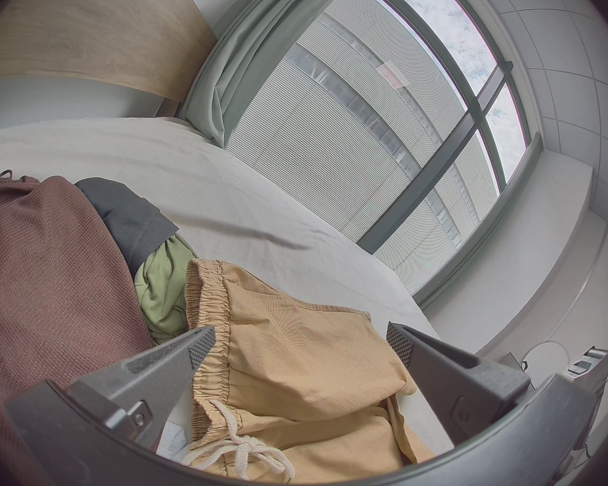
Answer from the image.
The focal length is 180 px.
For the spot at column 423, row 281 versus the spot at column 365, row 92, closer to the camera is the spot at column 365, row 92.
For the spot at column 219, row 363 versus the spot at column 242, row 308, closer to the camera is the spot at column 219, row 363.
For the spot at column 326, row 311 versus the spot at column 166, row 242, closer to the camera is the spot at column 166, row 242.
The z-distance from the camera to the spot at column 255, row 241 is 15.9 inches.
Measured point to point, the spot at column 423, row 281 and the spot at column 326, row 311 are 76.5 inches apart.
